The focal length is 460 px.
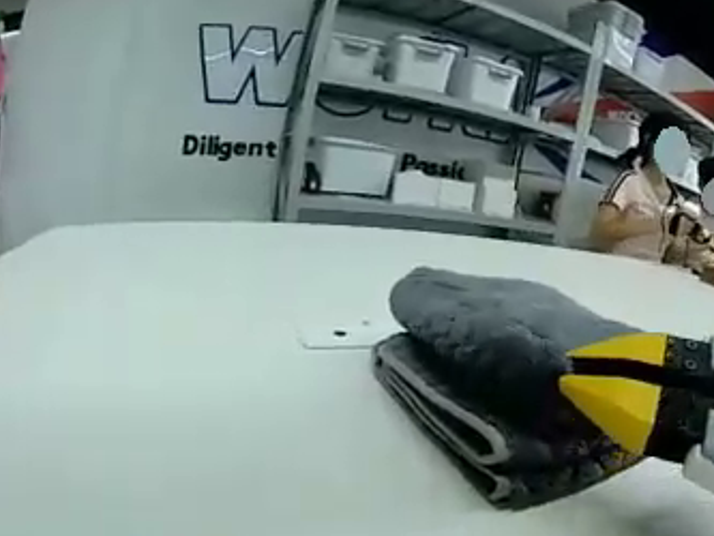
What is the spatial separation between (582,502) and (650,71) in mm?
3303

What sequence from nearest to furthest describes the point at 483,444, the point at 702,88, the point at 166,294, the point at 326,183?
the point at 483,444, the point at 166,294, the point at 326,183, the point at 702,88

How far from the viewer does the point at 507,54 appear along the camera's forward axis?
107.34 inches

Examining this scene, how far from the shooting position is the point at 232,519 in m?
0.16

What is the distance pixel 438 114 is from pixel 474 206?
64.5 cm

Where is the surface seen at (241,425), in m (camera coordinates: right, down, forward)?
(-0.065, 0.079, 0.226)

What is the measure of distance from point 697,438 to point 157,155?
2.61 m

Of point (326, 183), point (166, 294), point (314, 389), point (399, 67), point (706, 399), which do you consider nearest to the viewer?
point (706, 399)

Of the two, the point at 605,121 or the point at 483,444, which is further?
the point at 605,121

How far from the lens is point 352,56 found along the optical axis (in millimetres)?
2043

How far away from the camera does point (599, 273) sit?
83.5cm

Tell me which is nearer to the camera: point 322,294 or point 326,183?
point 322,294

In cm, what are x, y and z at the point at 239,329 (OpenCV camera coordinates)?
(-9.7, 4.5, 35.7)

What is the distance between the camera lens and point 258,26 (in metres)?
2.29

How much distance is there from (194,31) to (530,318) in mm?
2592

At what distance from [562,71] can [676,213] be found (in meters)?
1.99

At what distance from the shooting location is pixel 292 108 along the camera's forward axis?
96.30 inches

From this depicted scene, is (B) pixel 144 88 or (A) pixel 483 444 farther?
(B) pixel 144 88

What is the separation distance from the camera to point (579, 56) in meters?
2.38

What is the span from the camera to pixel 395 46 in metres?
1.99

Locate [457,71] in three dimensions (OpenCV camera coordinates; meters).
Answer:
(0.454, -1.028, 2.155)

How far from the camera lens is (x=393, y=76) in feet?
6.58

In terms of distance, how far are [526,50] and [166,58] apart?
7.191 ft
